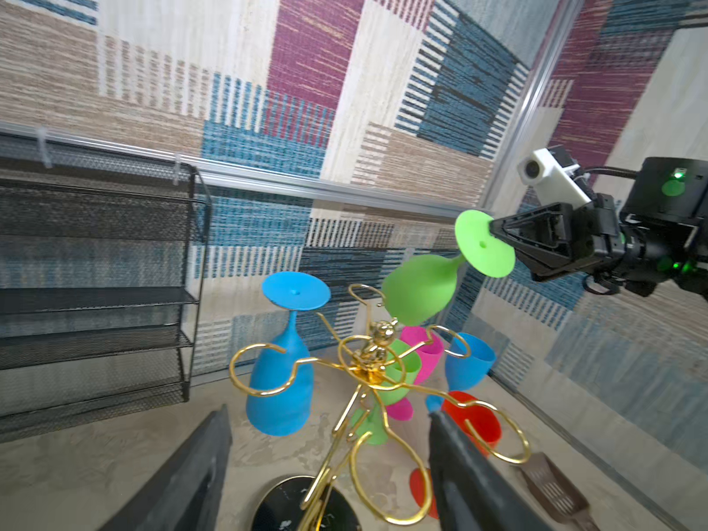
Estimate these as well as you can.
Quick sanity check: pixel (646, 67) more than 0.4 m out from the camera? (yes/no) Yes
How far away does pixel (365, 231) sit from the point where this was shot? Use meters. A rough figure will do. 0.70 m
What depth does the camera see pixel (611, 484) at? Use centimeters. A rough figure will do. 67 cm
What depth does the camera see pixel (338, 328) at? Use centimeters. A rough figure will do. 79 cm
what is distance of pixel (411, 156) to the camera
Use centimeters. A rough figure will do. 67 cm
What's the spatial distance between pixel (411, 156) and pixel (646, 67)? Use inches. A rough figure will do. 19 in
